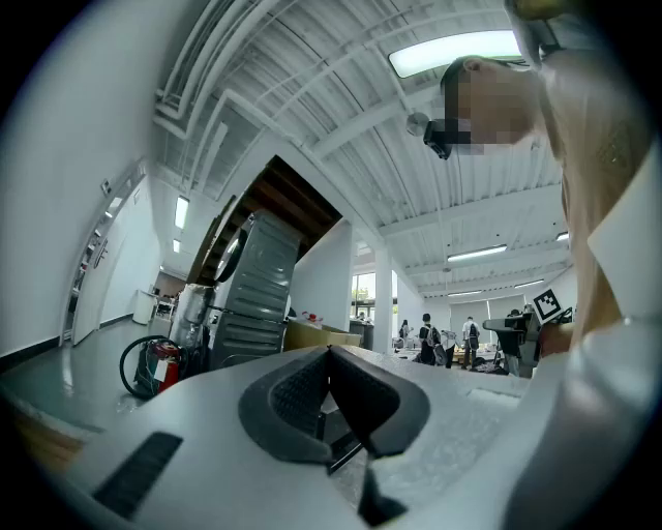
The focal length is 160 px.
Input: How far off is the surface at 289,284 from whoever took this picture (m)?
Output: The surface at 289,284 is at a depth of 1.30 m.
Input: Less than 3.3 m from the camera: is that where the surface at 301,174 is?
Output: yes
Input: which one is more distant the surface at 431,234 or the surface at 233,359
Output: Looking at the surface at 431,234 and the surface at 233,359, the one further back is the surface at 431,234.
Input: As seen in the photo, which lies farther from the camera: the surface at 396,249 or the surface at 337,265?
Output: Of the surface at 396,249 and the surface at 337,265, the one farther from the camera is the surface at 396,249.
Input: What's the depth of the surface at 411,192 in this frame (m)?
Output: From where the picture was taken, the surface at 411,192 is about 1.87 m away.
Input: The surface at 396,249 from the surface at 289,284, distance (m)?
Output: Measured point to point, the surface at 396,249 and the surface at 289,284 are 2.69 m apart.
